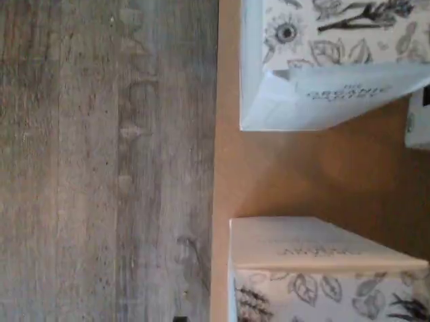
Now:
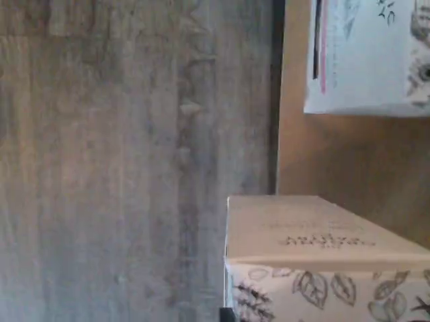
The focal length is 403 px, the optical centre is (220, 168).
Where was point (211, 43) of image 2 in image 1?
[154, 64]
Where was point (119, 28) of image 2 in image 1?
[57, 50]
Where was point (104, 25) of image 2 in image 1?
[42, 48]
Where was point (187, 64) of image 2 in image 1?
[128, 85]
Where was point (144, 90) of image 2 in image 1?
[82, 112]
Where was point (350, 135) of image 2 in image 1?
[292, 152]
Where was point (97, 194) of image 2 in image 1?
[26, 225]
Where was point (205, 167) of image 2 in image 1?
[147, 195]
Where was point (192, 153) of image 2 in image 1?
[133, 180]
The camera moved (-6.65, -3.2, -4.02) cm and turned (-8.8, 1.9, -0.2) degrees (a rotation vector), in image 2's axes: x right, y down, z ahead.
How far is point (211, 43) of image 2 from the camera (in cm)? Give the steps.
Same point in image 1: (154, 64)
Lens distortion: small
Without the rotation = (154, 64) rotated by (8.8, -1.9, 0.2) degrees = (137, -6)
Disparity in x = 137 - 211 = -74 px
Pixels from centre = 137 - 220 = -83 px
Depth = (focal length * move right - pixels from centre * move ahead) / disparity = (403 * (-6.65) - (-83) * (-4.02)) / (-74) = (-2679.95 - 333.66) / (-74) = -3013.61 / (-74) = 40.7 cm
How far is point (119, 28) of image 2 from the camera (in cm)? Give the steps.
Same point in image 1: (57, 50)
Lens distortion: small
Without the rotation = (57, 50) rotated by (8.8, -1.9, 0.2) degrees = (31, -24)
Disparity in x = 31 - 119 = -88 px
Pixels from centre = 31 - 220 = -189 px
Depth = (focal length * move right - pixels from centre * move ahead) / disparity = (403 * (-6.65) - (-189) * (-4.02)) / (-88) = (-2679.95 - 759.78) / (-88) = -3439.73 / (-88) = 39.1 cm
